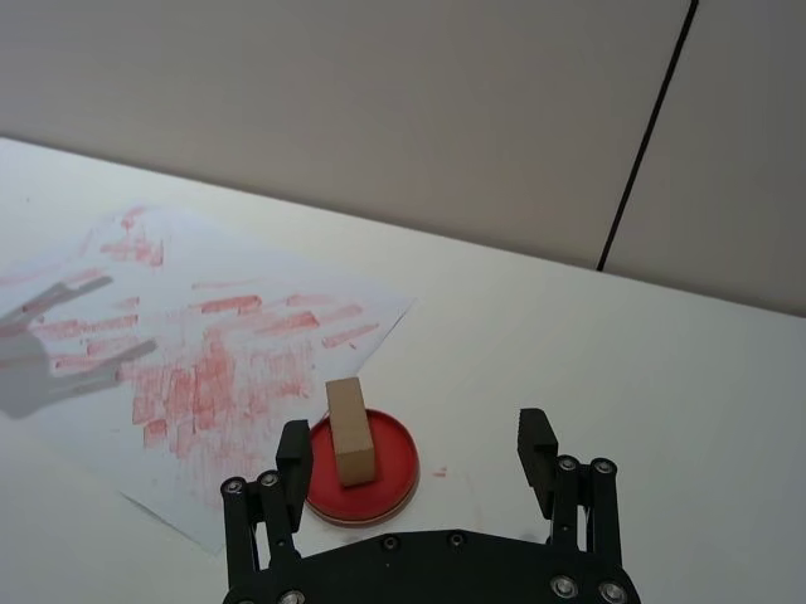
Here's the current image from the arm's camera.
The estimated length of the stamp at 351,433 is 2.1 in.
The stamp at 351,433 is approximately 0.7 in in width.
The distance between the lens and the stamp at 351,433 is 9.6 in.
